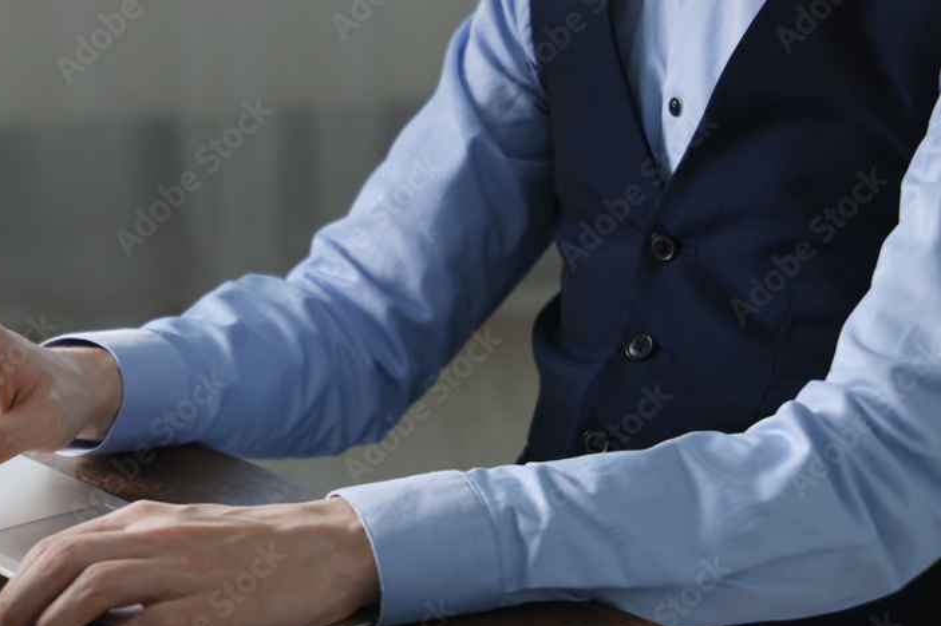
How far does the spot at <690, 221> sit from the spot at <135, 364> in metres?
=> 0.48 m
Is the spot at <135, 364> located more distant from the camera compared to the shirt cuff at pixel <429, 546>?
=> yes
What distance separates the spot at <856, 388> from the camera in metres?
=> 1.36 m
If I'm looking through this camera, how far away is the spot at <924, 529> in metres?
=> 1.33 m
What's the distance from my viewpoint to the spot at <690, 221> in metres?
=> 1.63 m
